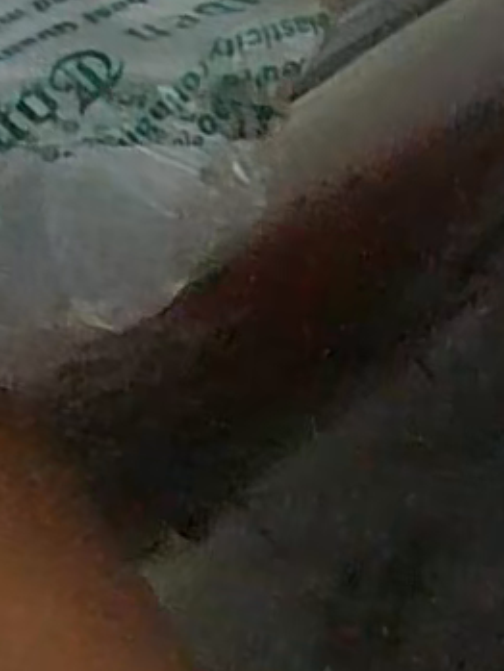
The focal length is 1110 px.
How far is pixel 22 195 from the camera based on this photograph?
1.876 ft

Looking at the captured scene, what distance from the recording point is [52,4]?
0.604 m

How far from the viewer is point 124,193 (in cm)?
59.2

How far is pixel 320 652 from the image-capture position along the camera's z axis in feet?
3.423

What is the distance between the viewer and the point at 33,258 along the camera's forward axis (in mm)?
593

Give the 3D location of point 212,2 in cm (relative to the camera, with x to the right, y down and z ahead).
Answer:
(-2.2, -18.4, 60.4)

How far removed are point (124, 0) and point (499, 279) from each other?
34.8cm

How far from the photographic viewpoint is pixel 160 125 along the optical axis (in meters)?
0.566

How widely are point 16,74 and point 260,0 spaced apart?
14.0 centimetres

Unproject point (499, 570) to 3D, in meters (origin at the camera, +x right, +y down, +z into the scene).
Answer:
(0.215, 0.203, 0.970)

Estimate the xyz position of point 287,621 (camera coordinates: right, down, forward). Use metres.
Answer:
(0.034, 0.265, 1.052)

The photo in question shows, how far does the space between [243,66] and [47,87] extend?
0.101 meters

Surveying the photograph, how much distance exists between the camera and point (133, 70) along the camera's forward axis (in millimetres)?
561

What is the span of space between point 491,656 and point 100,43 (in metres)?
0.665

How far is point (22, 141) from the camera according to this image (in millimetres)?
560

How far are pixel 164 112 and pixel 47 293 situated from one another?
0.124 metres

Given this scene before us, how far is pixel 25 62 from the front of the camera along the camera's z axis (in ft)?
1.881
